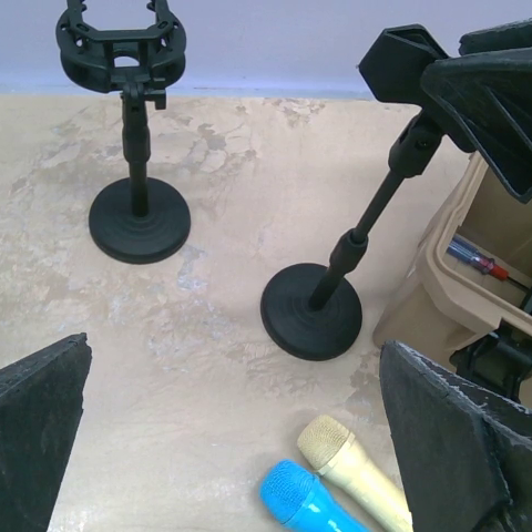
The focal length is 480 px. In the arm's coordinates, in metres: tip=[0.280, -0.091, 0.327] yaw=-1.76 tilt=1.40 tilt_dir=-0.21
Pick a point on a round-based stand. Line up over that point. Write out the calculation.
Round-based stand: pixel (308, 316)
Spot straight below the gripper: (192, 487)
Offset right in the image ~ 0.106 m
Offset up in the image ~ 0.164 m
Image right, in the arm's axes = (cos(yaw), sin(yaw)) = (cos(-1.76), sin(-1.76)) = (-0.188, -0.982)
Image up, in the arm's axes = (-sin(yaw), cos(yaw)) = (0.982, -0.188)
Move = offset right * image right + offset up * image up = 0.106 * (-0.188, -0.982) + 0.164 * (0.982, -0.188) = (0.141, -0.135) m
Target = tip + move = (0.280, -0.091) + (0.141, -0.135) = (0.421, -0.226) m
Distance to move = sqrt(0.141**2 + (-0.135)**2) = 0.195 m
Lined up already (within 0.02 m)? 0.195 >= 0.02, so no
